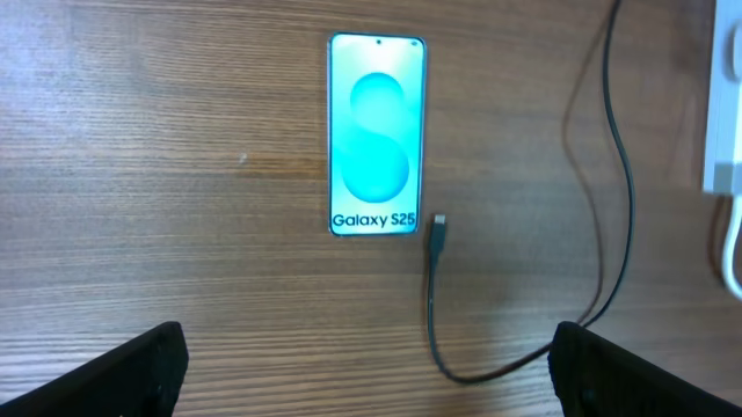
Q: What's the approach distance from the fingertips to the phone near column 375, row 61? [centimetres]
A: 21.5 centimetres
